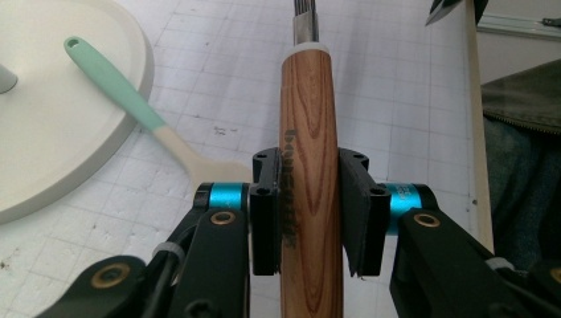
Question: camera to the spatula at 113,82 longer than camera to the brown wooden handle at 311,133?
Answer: yes

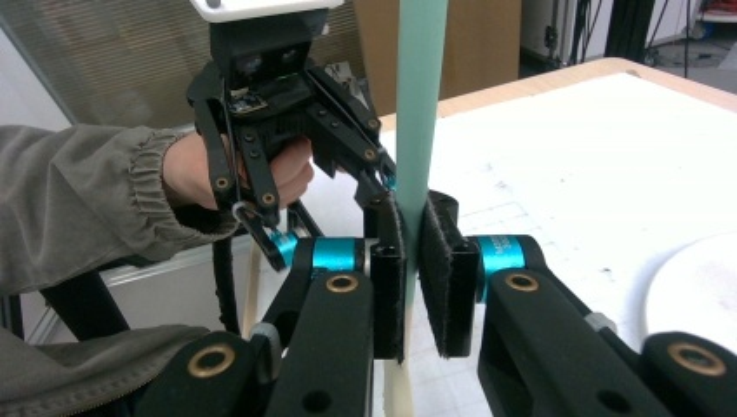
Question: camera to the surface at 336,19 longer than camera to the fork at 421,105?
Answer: yes

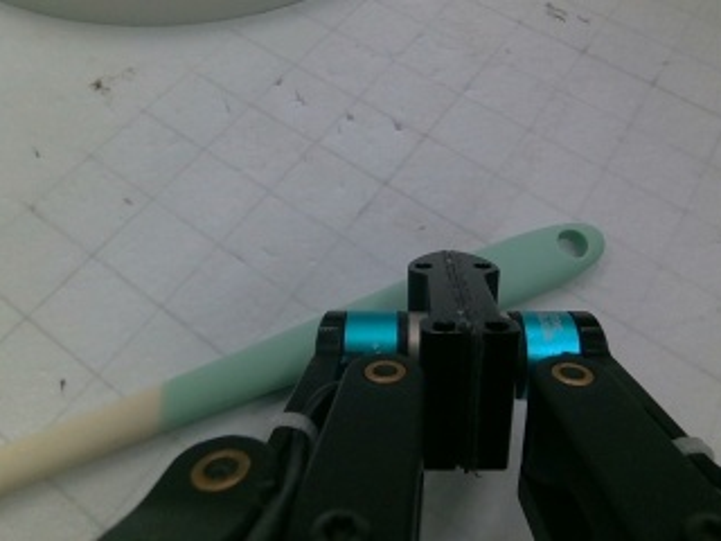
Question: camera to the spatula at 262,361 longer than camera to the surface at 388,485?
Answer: yes

